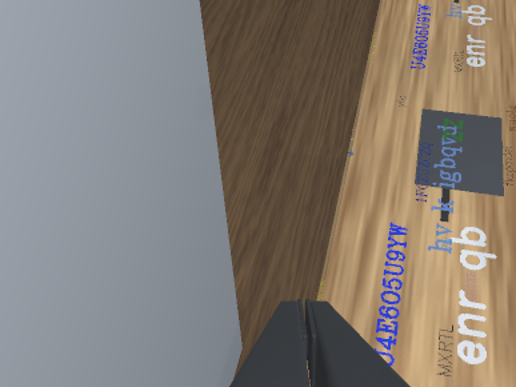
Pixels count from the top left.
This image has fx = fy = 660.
What depth would a depth sensor at the camera report for the spot at pixel (20, 236)?
A: 87.8 cm
B: 41.0 cm
B
How long is a straight line from the fingertips to the spot at pixel (76, 160)?
A: 72.4 cm
B: 34.6 cm
C: 151.3 cm
B
Determine the left-right offset of the spot at pixel (20, 236) from the fingertips.
A: right 15.8 cm
B: left 15.8 cm
B
